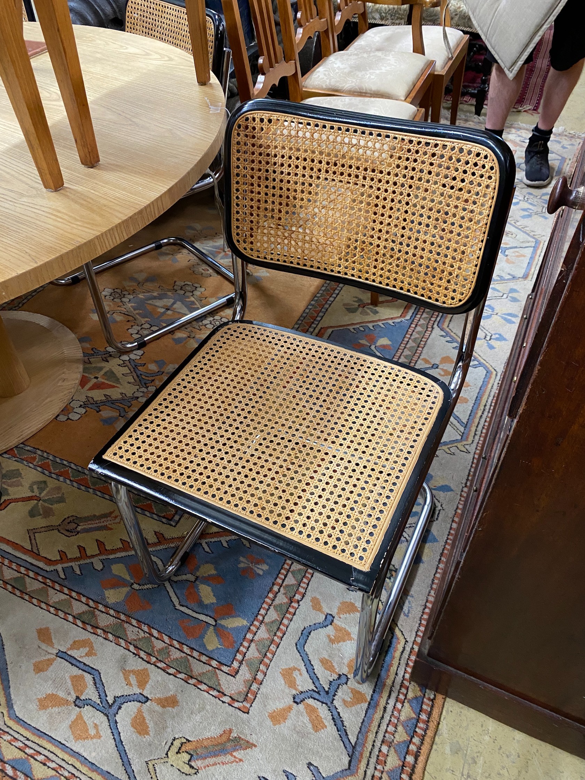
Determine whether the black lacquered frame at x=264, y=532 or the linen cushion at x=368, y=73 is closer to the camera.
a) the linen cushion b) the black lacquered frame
b
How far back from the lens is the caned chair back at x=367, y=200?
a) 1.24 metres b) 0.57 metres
a
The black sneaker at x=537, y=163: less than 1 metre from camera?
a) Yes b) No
b
